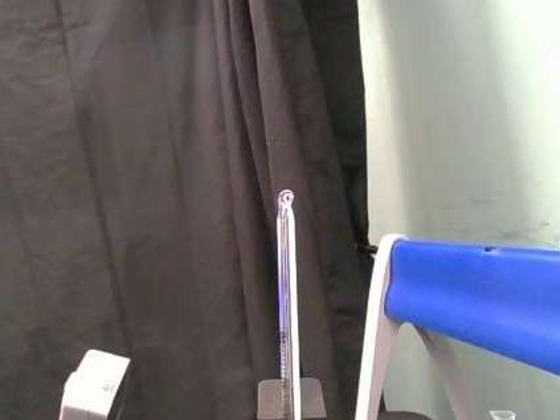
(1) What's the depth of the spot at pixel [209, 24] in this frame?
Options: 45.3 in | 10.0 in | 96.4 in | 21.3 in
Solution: 45.3 in
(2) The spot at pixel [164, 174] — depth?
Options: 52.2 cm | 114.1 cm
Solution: 114.1 cm
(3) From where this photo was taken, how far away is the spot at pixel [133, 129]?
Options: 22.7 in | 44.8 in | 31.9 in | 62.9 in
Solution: 44.8 in
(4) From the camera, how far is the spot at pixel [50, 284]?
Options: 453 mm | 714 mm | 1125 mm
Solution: 1125 mm
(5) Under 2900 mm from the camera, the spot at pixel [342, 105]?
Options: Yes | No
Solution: Yes
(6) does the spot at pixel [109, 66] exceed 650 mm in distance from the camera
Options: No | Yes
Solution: Yes
